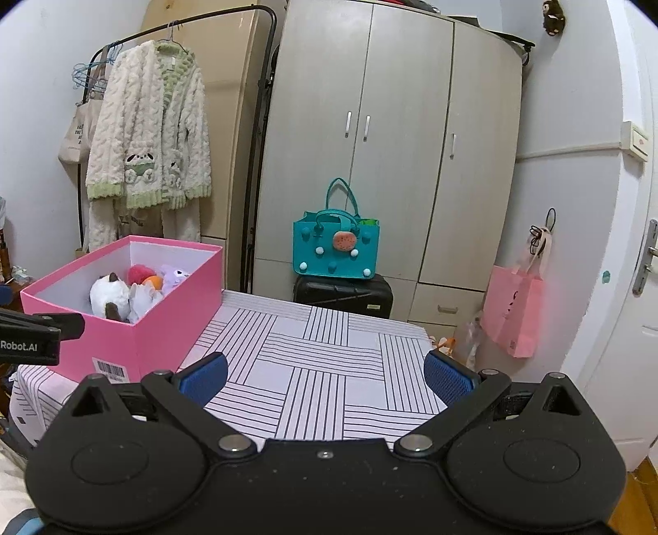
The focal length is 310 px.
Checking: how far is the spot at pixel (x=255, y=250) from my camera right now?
121.3 centimeters.

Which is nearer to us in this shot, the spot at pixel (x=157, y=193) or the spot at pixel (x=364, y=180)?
The spot at pixel (x=157, y=193).

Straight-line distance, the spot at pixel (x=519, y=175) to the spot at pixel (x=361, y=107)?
71.2 centimeters.

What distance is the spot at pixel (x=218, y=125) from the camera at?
113.0 centimeters.

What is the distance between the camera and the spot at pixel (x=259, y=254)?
121.4 centimeters.

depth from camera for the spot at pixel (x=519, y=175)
104.1 centimeters.

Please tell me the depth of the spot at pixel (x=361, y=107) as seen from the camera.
100.0 centimeters.

